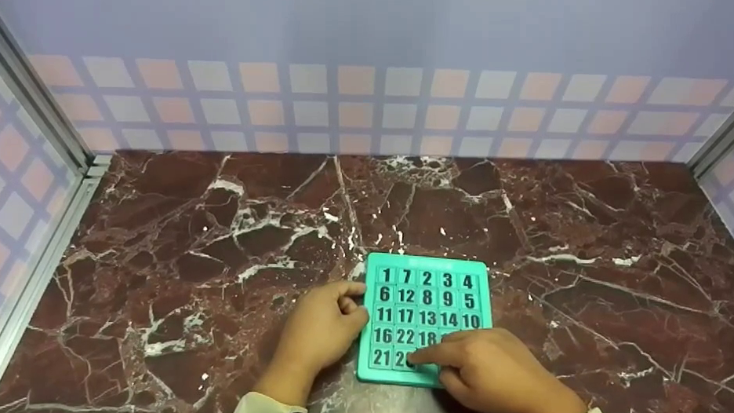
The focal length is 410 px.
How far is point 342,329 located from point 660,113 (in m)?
0.69

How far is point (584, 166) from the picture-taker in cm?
80.8

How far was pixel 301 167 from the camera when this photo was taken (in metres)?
0.77

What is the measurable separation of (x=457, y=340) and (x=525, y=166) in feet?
1.44

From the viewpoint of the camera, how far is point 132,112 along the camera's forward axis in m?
0.72

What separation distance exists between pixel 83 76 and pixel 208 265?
362 millimetres

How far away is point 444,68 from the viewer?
26.43 inches

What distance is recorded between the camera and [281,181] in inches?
29.33

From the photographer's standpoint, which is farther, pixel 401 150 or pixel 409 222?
pixel 401 150

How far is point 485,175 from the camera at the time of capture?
0.78m

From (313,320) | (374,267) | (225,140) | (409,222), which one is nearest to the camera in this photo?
(313,320)

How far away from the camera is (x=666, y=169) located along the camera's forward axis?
2.638ft

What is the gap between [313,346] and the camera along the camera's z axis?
476 millimetres

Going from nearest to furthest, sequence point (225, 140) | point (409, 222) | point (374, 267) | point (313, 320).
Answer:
point (313, 320), point (374, 267), point (409, 222), point (225, 140)

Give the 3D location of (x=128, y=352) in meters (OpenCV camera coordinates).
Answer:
(-0.313, 0.191, 0.541)

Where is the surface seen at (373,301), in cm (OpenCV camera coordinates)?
(0.9, 13.8, 59.0)

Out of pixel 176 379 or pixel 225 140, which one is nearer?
pixel 176 379

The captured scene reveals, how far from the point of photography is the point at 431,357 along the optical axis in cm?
49.6

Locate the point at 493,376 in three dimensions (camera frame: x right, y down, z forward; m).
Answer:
(0.141, 0.188, 0.443)

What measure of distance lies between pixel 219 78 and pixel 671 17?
0.71 meters

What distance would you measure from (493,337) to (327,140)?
47.0 centimetres

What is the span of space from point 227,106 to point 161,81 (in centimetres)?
10.4

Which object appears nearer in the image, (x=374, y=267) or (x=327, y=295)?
(x=327, y=295)
